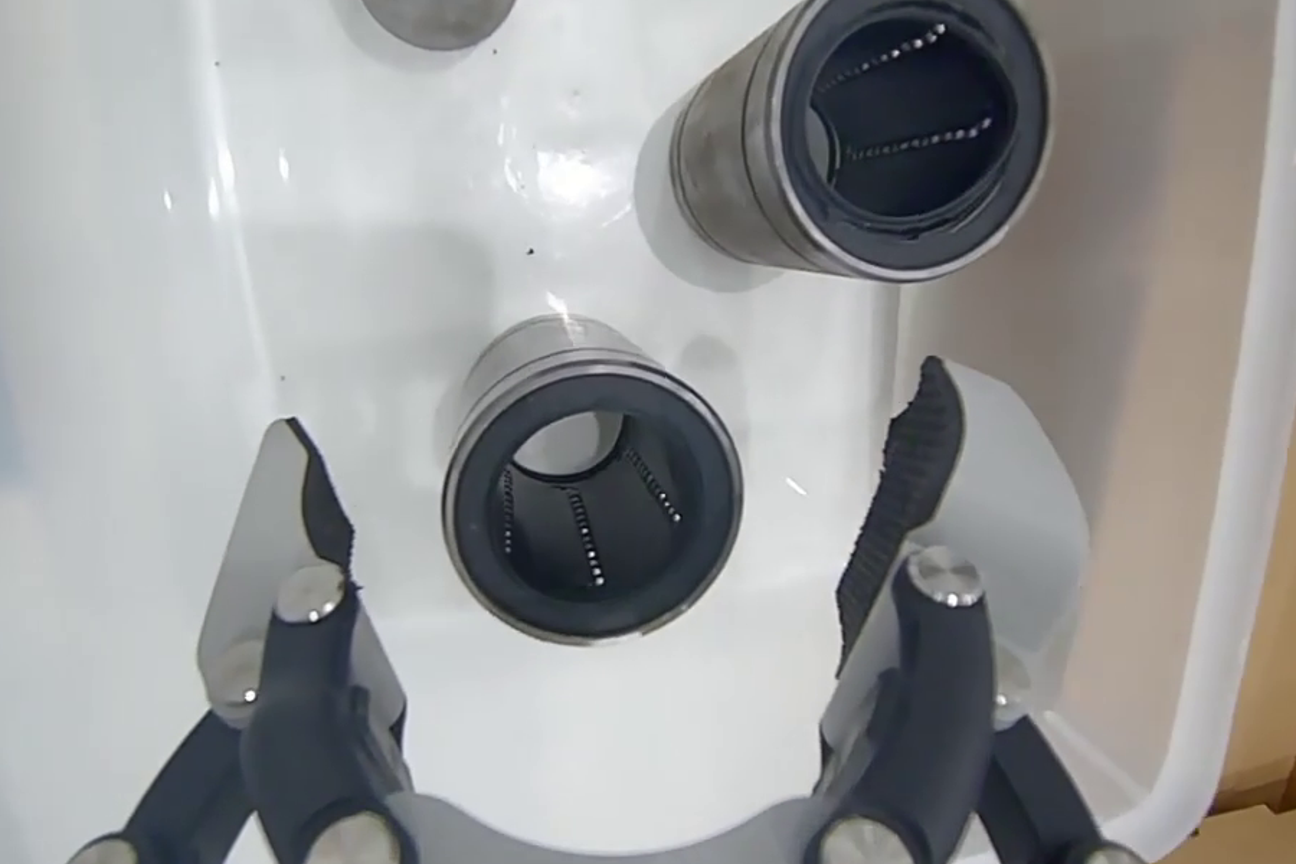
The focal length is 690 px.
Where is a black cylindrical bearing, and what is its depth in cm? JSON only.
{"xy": [879, 137], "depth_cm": 14.1}
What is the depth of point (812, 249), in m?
0.112
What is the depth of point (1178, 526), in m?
0.113
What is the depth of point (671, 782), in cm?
22.1
